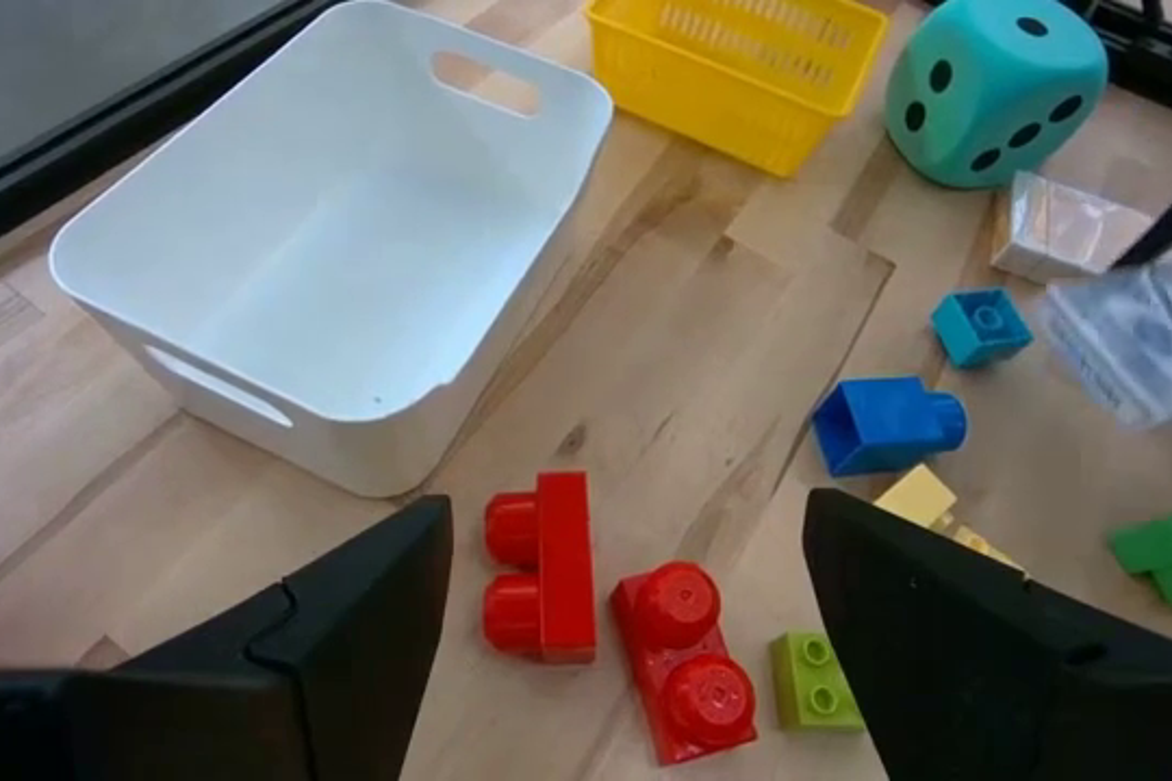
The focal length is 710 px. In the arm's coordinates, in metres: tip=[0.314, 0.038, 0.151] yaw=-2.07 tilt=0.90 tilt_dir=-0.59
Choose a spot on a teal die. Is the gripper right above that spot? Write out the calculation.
Teal die: pixel (997, 85)
Spot straight below the gripper: (541, 693)
Offset right in the picture ≈ 0.229 m
Offset up in the picture ≈ 0.291 m
Picture right, in the arm's axes = (cos(yaw), sin(yaw)) = (cos(-2.07), sin(-2.07)) = (-0.479, -0.878)
Picture up, in the arm's axes = (-sin(yaw), cos(yaw)) = (0.878, -0.479)
Move = offset right · picture right + offset up · picture up = 0.229 · (-0.479, -0.878) + 0.291 · (0.878, -0.479) = (0.146, -0.340) m
Goal = tip + move = (0.314, 0.038) + (0.146, -0.340) = (0.460, -0.302) m
Length of the move = √(0.146² + (-0.340)²) = 0.370 m
Lined up (within 0.02 m)? 0.370 ≥ 0.02, so no
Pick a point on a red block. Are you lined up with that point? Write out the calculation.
Red block: pixel (693, 682)
Spot straight below the gripper: (541, 693)
Offset right in the picture ≈ 0.046 m
Offset up in the picture ≈ -0.001 m
Picture right, in the arm's axes = (cos(yaw), sin(yaw)) = (cos(-2.07), sin(-2.07)) = (-0.479, -0.878)
Picture up, in the arm's axes = (-sin(yaw), cos(yaw)) = (0.878, -0.479)
Move = offset right · picture right + offset up · picture up = 0.046 · (-0.479, -0.878) + (-0.001) · (0.878, -0.479) = (-0.023, -0.040) m
Goal = tip + move = (0.314, 0.038) + (-0.023, -0.040) = (0.291, -0.002) m
Length of the move = √((-0.023)² + (-0.040)²) = 0.046 m
Lined up (within 0.02 m)? 0.046 ≥ 0.02, so no
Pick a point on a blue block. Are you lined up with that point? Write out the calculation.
Blue block: pixel (886, 421)
Spot straight below the gripper: (541, 693)
Offset right in the picture ≈ 0.139 m
Offset up in the picture ≈ 0.102 m
Picture right, in the arm's axes = (cos(yaw), sin(yaw)) = (cos(-2.07), sin(-2.07)) = (-0.479, -0.878)
Picture up, in the arm's axes = (-sin(yaw), cos(yaw)) = (0.878, -0.479)
Move = offset right · picture right + offset up · picture up = 0.139 · (-0.479, -0.878) + 0.102 · (0.878, -0.479) = (0.023, -0.171) m
Goal = tip + move = (0.314, 0.038) + (0.023, -0.171) = (0.337, -0.133) m
Length of the move = √(0.023² + (-0.171)²) = 0.173 m
Lined up (within 0.02 m)? 0.173 ≥ 0.02, so no
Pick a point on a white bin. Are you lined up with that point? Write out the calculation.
White bin: pixel (311, 261)
Spot straight below the gripper: (541, 693)
Offset right in the picture ≈ -0.115 m
Offset up in the picture ≈ 0.190 m
Picture right, in the arm's axes = (cos(yaw), sin(yaw)) = (cos(-2.07), sin(-2.07)) = (-0.479, -0.878)
Picture up, in the arm's axes = (-sin(yaw), cos(yaw)) = (0.878, -0.479)
Move = offset right · picture right + offset up · picture up = -0.115 · (-0.479, -0.878) + 0.190 · (0.878, -0.479) = (0.222, 0.010) m
Goal = tip + move = (0.314, 0.038) + (0.222, 0.010) = (0.536, 0.048) m
Length of the move = √(0.222² + 0.010²) = 0.222 m
Lined up (within 0.02 m)? 0.222 ≥ 0.02, so no
